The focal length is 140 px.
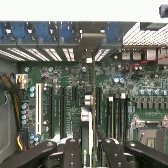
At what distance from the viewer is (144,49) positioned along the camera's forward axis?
0.728 feet

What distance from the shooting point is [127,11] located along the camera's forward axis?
9.2 centimetres

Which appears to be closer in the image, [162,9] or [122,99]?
[162,9]

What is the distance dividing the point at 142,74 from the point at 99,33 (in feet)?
0.482

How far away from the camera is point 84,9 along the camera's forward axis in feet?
0.297

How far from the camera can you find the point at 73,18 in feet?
0.298

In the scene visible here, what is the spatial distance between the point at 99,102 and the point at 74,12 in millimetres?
170

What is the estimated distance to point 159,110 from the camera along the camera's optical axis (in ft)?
0.805

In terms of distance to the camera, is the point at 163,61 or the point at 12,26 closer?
the point at 12,26

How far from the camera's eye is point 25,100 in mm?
235

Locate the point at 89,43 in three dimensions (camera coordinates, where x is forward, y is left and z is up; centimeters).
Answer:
(13.1, -0.5, 3.8)

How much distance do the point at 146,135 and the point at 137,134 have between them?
0.053 ft

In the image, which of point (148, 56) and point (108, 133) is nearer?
point (148, 56)

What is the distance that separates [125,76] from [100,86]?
47 mm

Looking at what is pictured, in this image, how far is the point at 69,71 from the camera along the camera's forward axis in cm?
23.8

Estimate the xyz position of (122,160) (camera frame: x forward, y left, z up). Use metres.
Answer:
(0.078, -0.022, -0.043)

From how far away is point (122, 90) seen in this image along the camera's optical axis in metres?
0.240
